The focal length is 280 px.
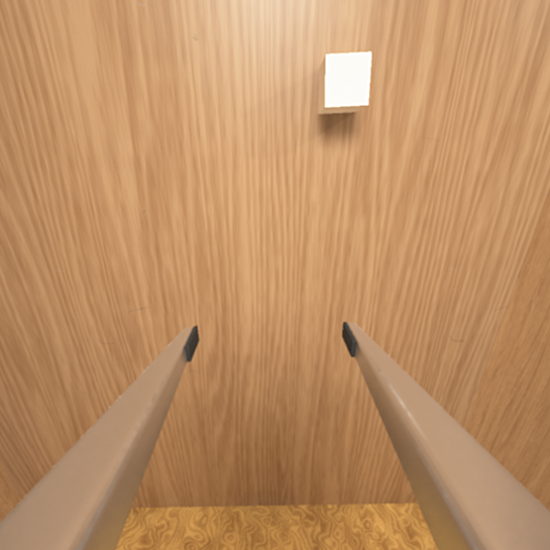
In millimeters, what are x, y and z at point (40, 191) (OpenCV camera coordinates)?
(-196, -70, 232)

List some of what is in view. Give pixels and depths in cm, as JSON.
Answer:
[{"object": "cube", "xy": [344, 83], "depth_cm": 18.0}]

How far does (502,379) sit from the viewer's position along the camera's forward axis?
4.162 feet

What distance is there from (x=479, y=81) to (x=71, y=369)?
1.515 feet

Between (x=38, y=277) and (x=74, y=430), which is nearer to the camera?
(x=38, y=277)

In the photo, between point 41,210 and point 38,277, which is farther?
point 38,277

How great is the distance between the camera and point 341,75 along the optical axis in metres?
0.178

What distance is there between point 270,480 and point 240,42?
483 millimetres

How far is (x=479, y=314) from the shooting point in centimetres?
28.1

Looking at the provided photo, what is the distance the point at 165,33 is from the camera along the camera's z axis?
0.632 feet

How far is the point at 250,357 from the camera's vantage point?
0.299 metres

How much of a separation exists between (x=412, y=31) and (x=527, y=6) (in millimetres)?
79

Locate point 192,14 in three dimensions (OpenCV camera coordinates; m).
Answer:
(-0.057, -0.179, 0.189)

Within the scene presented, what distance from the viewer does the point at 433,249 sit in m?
0.255

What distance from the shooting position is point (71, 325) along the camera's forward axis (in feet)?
0.924

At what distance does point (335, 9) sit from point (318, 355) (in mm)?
292

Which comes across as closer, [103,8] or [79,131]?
[103,8]

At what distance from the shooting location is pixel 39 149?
22.0 cm
